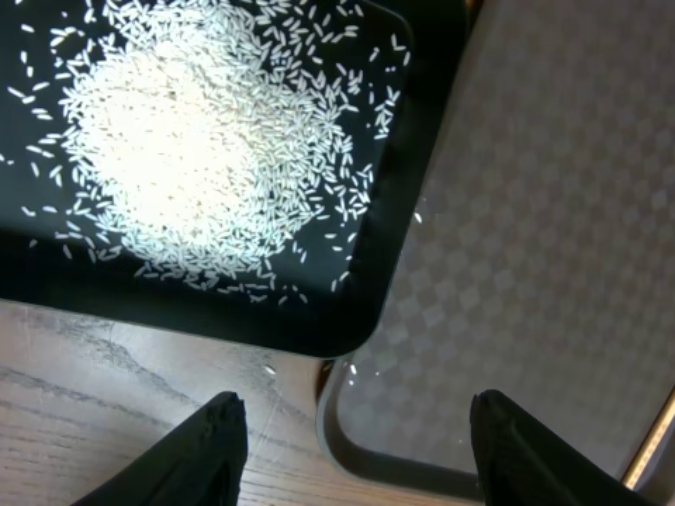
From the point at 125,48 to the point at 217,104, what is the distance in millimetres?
45

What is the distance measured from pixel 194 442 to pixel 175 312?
16.8 cm

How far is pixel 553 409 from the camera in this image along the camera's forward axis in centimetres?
30.9

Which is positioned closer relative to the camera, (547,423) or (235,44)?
(235,44)

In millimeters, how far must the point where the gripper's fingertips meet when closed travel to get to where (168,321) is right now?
151

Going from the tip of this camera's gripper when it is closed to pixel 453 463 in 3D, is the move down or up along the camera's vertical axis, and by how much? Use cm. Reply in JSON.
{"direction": "down", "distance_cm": 10.5}

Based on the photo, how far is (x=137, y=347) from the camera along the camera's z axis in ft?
0.78

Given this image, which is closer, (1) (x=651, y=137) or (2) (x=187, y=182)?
(2) (x=187, y=182)

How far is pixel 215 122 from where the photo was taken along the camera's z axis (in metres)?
0.22

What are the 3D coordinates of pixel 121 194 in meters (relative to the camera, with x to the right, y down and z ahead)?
(-0.103, -0.028, 0.221)

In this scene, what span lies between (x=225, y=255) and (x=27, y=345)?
104 mm

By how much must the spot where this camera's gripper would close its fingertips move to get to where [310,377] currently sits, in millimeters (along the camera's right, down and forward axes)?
(-18, 38, 169)

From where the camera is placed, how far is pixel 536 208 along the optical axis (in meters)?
0.28

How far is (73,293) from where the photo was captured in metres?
0.21

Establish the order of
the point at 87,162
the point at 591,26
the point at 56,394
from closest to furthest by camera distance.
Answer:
the point at 87,162 < the point at 56,394 < the point at 591,26

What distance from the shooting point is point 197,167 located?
0.23m

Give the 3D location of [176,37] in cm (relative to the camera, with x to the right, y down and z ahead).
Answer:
(-7.4, -10.0, 21.3)

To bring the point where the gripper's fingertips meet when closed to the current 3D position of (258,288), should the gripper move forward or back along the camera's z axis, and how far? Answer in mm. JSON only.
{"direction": "forward", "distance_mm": 150}

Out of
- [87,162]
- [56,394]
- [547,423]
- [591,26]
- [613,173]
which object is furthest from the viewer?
[547,423]

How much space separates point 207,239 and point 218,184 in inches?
1.11

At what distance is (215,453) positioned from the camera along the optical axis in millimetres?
78

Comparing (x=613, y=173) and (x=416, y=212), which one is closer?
(x=416, y=212)

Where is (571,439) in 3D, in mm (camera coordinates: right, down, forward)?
(168, 133, 318)

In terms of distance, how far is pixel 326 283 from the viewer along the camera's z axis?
0.25 m

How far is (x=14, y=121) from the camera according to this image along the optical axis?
0.20 metres

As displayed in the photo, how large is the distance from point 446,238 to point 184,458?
22.2 cm

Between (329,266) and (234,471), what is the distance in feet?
0.55
